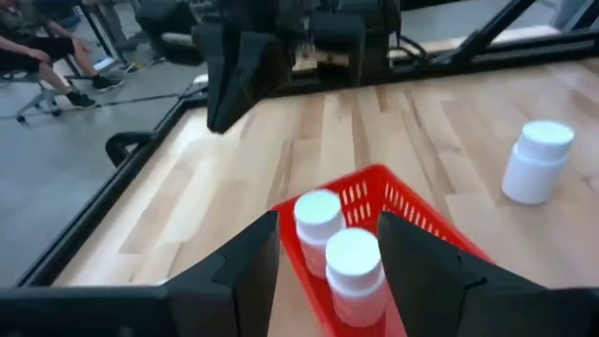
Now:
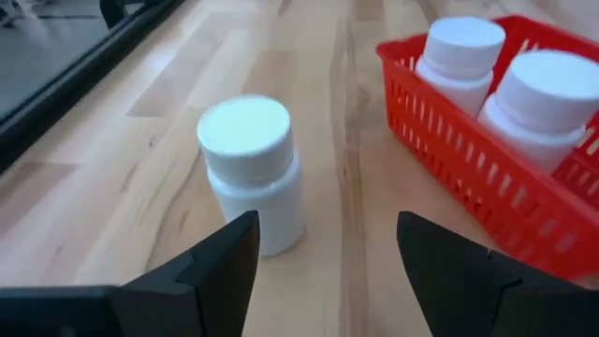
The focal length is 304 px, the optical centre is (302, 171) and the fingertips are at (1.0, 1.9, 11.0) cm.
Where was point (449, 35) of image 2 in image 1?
[306, 212]
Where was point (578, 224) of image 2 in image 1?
out of view
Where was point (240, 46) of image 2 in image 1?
[206, 175]
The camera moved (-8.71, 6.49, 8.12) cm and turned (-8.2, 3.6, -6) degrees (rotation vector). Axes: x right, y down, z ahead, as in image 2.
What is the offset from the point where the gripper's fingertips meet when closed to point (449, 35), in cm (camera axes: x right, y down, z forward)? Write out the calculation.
In image 1: (306, 212)
Lens distortion: small
Corrected for the turn = (306, 212) rotated by (8.2, -3.6, 6) degrees = (285, 168)
Shift in x = 285 - 449 = -164 px
Pixels from centre = 285 - 302 = -17 px
Depth = (focal length * move right - pixels from centre * move ahead) / shift = (304 * (-8.71) - (-17) * 8.12) / (-164) = (-2647.84 - (-138.04)) / (-164) = -2509.8 / (-164) = 15.3 cm
Right of the camera = (x - centre x) * depth / focal length = (449 - 302) * 15.3 / 304 = 7.4 cm
Down from the camera = (y - centre y) * depth / focal length = (35 - 171) * 15.3 / 304 = -6.8 cm
From the fingertips = (right, down, depth) - fingertips = (7.4, -6.8, 15.3) - (1.0, 1.9, 11.0) = (6.4, -8.7, 4.3) cm
Between the fingers? no
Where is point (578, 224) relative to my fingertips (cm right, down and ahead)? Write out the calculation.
In image 1: out of view, so can't triangulate
Depth ~ 9.8 cm
Right of the camera = (x - centre x) * depth / focal length = (578 - 302) * 9.8 / 304 = 8.9 cm
Down from the camera = (y - centre y) * depth / focal length = (224 - 171) * 9.8 / 304 = 1.7 cm
From the fingertips = (right, down, depth) - fingertips = (8.9, 1.7, 9.8) - (1.0, 1.9, 11.0) = (7.9, -0.2, -1.2) cm
Between the fingers? no
